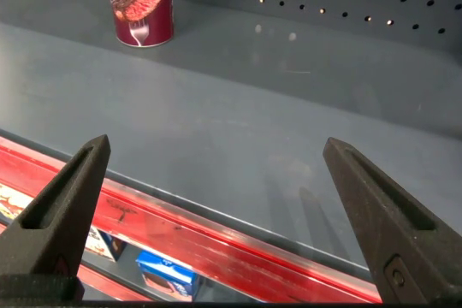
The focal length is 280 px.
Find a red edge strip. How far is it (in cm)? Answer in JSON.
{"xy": [231, 257], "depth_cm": 17.0}
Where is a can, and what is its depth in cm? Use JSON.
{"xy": [144, 16], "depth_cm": 27.0}
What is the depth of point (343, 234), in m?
0.161
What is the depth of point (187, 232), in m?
0.173
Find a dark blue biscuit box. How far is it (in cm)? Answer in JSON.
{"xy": [167, 276], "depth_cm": 43.3}
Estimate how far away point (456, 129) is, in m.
0.219
